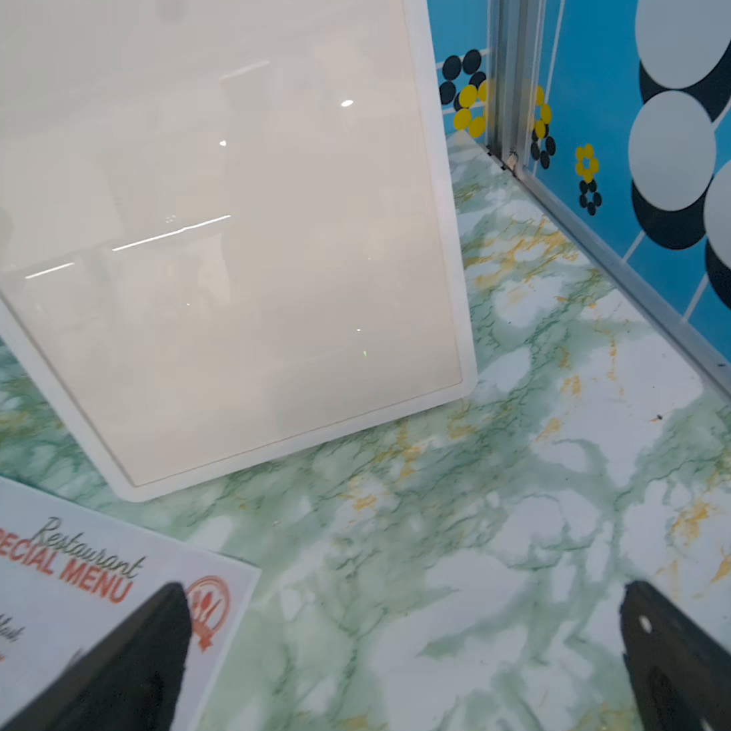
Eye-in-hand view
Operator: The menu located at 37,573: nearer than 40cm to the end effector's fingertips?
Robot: Yes.
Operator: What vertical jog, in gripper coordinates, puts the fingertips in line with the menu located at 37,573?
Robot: Down 12.9cm.
